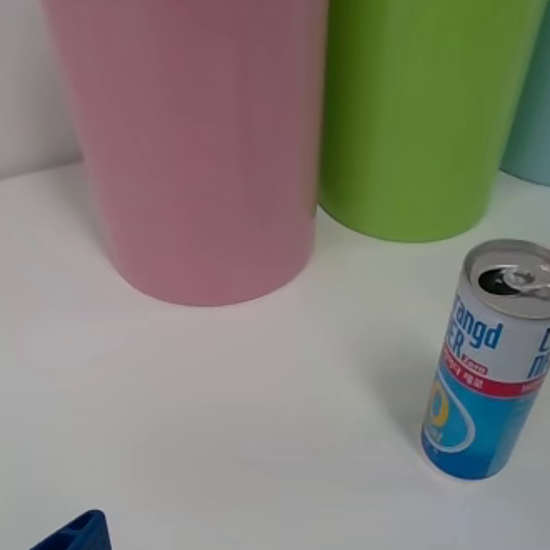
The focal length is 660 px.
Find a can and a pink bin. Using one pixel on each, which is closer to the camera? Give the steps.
Can: pixel (510, 314), depth ≈ 27.4 cm
Pink bin: pixel (190, 40), depth ≈ 30.8 cm
Comparison: 27.4 < 30.8
Closer: can
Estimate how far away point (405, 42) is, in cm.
39.3
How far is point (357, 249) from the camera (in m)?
0.497
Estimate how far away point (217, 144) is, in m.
0.354
